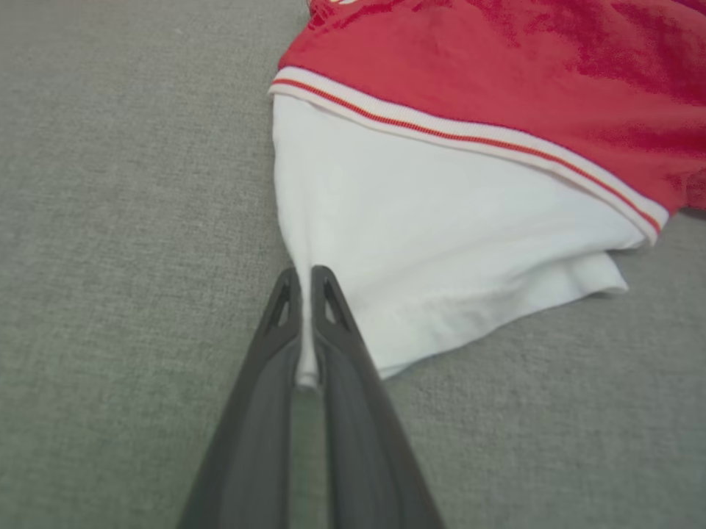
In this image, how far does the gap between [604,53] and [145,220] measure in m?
0.235

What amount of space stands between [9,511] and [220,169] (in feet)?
0.397

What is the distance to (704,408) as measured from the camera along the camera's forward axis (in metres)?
0.118

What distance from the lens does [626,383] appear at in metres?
0.118

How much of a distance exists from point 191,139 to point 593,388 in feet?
0.556

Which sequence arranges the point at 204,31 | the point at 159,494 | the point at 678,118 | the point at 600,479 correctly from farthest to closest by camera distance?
the point at 204,31 > the point at 678,118 > the point at 600,479 > the point at 159,494

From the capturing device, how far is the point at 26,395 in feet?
0.288

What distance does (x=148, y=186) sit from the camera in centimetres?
12.7

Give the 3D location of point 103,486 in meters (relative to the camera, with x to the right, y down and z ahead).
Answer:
(-0.063, 0.056, 0.080)

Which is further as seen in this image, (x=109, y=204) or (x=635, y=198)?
(x=635, y=198)

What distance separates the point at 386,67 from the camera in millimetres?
175

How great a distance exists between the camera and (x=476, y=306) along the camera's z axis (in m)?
0.118

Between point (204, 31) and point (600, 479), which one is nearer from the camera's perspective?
point (600, 479)

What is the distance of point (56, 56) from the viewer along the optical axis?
16.5 cm

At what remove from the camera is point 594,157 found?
6.05 inches

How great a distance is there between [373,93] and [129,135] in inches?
4.17

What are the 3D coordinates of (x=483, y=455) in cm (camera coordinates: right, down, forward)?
(3.7, 5.4, 10.1)

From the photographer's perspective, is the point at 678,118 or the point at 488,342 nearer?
the point at 488,342

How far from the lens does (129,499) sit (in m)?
0.079

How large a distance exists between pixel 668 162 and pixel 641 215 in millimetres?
30

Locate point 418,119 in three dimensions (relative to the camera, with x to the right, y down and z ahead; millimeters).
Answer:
(28, -62, 159)

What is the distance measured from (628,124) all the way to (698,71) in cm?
6.4

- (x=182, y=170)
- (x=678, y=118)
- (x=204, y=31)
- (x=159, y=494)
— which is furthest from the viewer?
(x=204, y=31)
